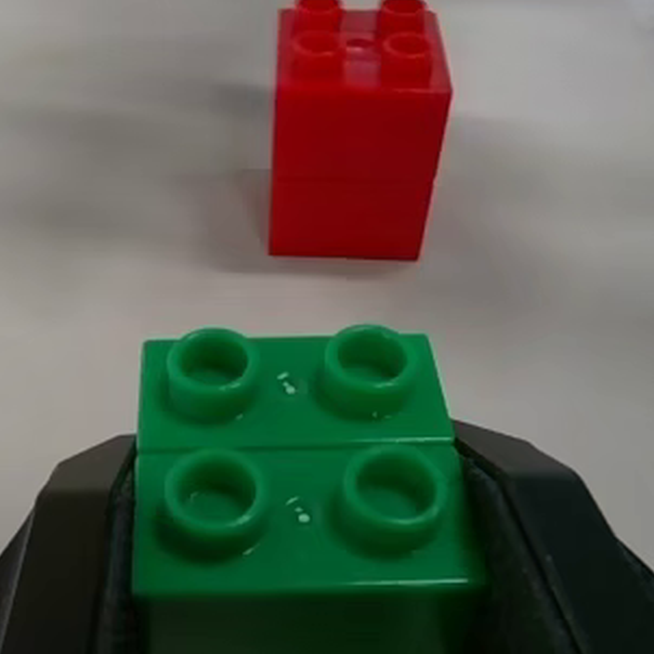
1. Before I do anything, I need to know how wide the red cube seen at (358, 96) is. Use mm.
The red cube seen at (358, 96) is approximately 32 millimeters in width.
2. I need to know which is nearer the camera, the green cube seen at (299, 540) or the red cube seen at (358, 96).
Checking the green cube seen at (299, 540) against the red cube seen at (358, 96), the one with less depth is the green cube.
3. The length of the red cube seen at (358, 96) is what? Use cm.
End to end, the red cube seen at (358, 96) spans about 5.1 centimeters.
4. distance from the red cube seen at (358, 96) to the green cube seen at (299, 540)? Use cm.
The distance separating the red cube seen at (358, 96) and the green cube seen at (299, 540) is roughly 10.8 centimeters.
